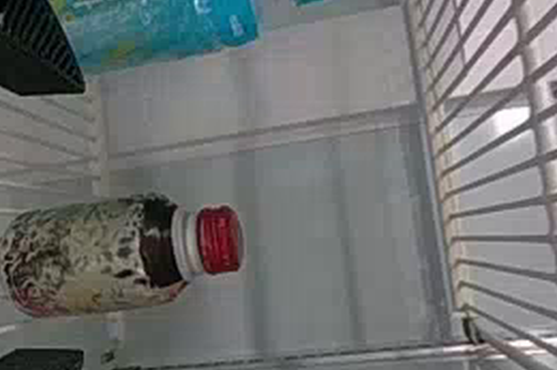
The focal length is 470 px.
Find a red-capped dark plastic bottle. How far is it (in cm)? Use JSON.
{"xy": [106, 257], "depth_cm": 24.2}
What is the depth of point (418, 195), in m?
0.385
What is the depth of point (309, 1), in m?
0.252
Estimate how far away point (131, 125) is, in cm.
41.4
